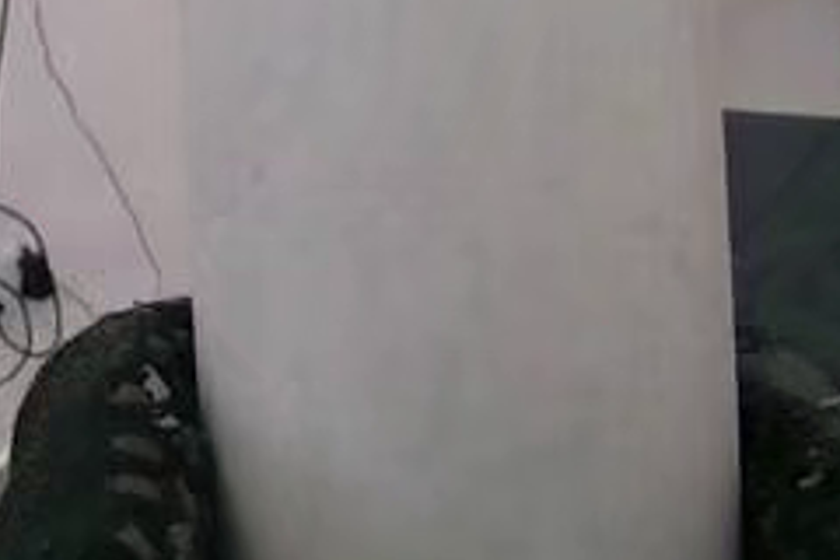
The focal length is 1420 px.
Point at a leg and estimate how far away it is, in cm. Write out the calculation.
Location: (453, 365)
Edges: (200, 337), (731, 312)
Apparent size = sqrt((731 - 200)^2 + (337 - 312)^2) = 532 px
Actual size ≈ 3.0 cm
Distance = focal length * actual size / apparent size = 1420 * 3.0 / 532 = 8.0 cm
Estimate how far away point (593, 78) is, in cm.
7.3
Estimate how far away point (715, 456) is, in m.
0.078
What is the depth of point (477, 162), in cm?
7.2
